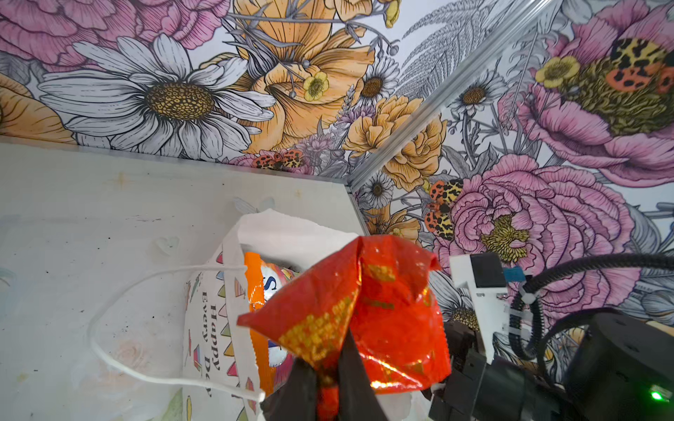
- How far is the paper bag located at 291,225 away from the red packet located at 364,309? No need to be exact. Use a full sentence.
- distance from the paper bag located at 291,225 to the red packet located at 364,309 is roughly 174 millimetres
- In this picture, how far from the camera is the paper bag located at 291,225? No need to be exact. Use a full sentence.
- The paper bag located at 291,225 lies at roughly 254 millimetres from the camera.
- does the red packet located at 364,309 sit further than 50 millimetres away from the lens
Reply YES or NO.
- YES
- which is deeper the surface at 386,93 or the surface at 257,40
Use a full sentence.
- For the surface at 386,93 versus the surface at 257,40, the deeper object is the surface at 386,93.
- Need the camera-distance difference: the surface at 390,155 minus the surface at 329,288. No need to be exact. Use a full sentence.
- The difference in camera distance, the surface at 390,155 minus the surface at 329,288, is 690 millimetres.
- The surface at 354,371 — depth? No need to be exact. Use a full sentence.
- The distance from the camera to the surface at 354,371 is 68 millimetres.
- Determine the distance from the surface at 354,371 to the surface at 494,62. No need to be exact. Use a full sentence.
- The distance separating the surface at 354,371 and the surface at 494,62 is roughly 726 millimetres.
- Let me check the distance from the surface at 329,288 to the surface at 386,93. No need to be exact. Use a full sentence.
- The Euclidean distance from the surface at 329,288 to the surface at 386,93 measures 596 millimetres.
